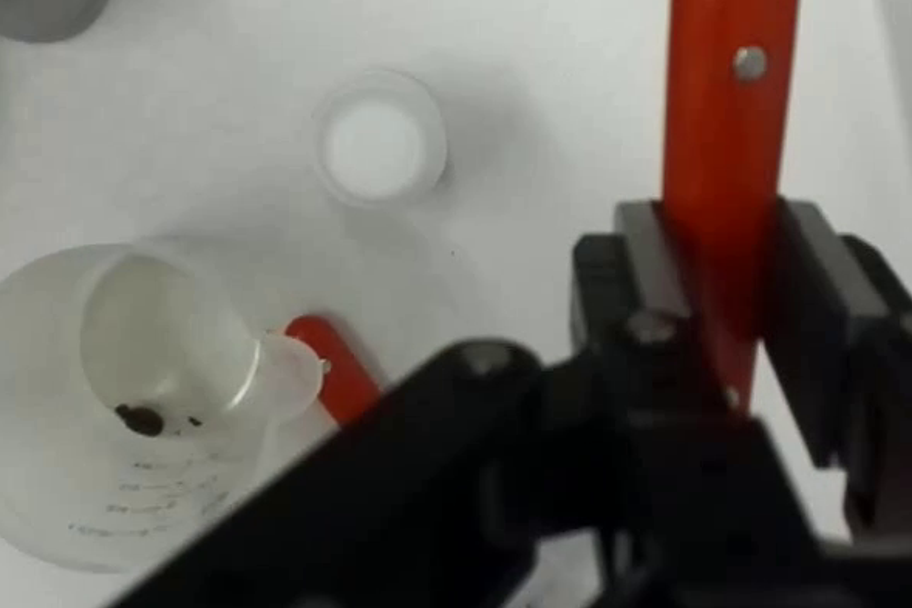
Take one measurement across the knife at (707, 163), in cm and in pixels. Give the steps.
Real size ~ 1.7 cm
Edge pixels: (663, 160), (779, 169)
Apparent size = sqrt((779 - 663)**2 + (169 - 160)**2) = 116 px
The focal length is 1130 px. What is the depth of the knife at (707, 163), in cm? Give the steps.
Distance = focal length * real size / apparent size = 1130 * 1.7 / 116 = 16.6 cm
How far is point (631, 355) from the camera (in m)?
0.125
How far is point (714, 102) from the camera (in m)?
0.160
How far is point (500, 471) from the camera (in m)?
0.112
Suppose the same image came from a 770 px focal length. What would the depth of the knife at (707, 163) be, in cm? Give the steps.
Distance = focal length * real size / apparent size = 770 * 1.7 / 116 = 11.3 cm
